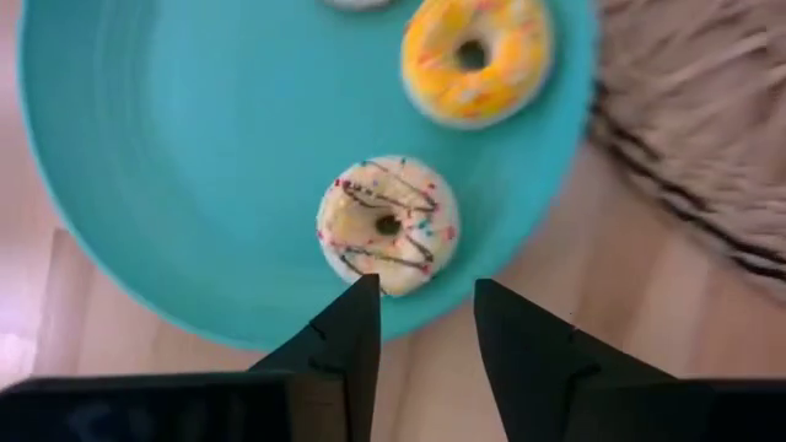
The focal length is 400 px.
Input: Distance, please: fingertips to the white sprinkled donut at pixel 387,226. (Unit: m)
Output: Around 0.036 meters, I'd say.
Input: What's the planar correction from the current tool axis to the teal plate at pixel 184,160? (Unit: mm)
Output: You'd move 96 millimeters to the left and 25 millimeters up.
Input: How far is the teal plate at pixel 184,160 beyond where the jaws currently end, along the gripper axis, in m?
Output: 0.062 meters from the fingertips.
